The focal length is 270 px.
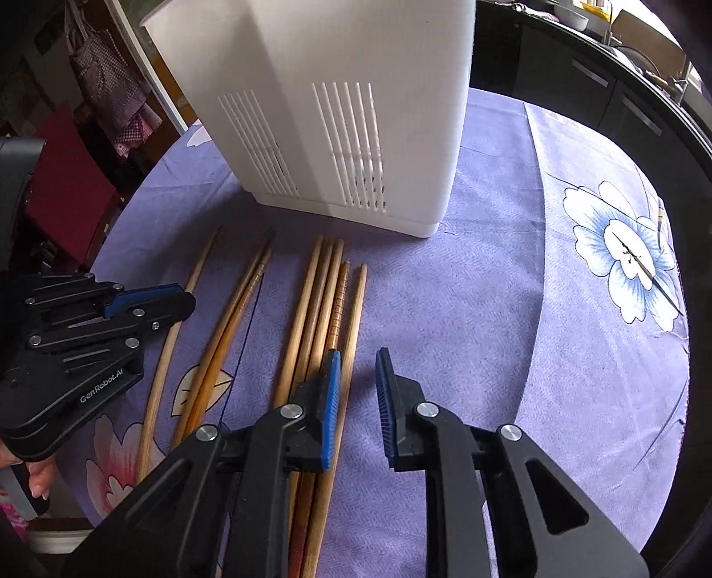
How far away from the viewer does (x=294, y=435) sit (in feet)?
0.242

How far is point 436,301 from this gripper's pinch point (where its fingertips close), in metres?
0.053

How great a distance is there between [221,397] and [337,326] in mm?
77

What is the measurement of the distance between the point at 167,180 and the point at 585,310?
388 millimetres

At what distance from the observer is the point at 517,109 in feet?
0.664

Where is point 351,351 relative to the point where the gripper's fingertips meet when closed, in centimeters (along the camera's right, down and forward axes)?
(-0.2, -0.8, 0.2)

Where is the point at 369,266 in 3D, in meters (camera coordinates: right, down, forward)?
(0.009, -0.015, 0.151)

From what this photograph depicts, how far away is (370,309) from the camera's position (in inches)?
5.54

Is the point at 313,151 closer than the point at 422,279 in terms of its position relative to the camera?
Yes

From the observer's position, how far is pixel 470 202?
0.159m

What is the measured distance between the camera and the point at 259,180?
15.2cm

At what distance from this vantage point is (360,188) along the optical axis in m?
0.129

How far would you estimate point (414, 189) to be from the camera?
11.5 cm

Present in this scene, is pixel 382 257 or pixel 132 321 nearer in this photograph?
pixel 132 321

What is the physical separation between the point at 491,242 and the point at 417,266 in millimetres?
49

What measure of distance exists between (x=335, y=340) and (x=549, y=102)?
3.117ft

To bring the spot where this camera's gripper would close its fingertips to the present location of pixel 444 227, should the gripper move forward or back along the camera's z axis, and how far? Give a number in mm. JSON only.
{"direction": "forward", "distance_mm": 25}

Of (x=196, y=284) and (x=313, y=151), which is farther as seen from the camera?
(x=196, y=284)

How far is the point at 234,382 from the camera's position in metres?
0.135

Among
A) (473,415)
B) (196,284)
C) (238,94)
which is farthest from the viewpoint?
(196,284)

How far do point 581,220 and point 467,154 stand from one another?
0.101m

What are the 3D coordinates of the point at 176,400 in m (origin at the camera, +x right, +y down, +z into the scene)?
(-0.110, 0.066, 0.134)

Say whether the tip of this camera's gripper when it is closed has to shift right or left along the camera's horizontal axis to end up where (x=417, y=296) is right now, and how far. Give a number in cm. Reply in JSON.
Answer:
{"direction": "right", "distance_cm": 3.2}

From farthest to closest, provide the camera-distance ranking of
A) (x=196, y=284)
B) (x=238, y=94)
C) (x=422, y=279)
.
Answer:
(x=196, y=284), (x=422, y=279), (x=238, y=94)

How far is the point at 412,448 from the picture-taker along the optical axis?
6.7 centimetres

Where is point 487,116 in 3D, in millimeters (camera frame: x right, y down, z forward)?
(129, -170, 199)
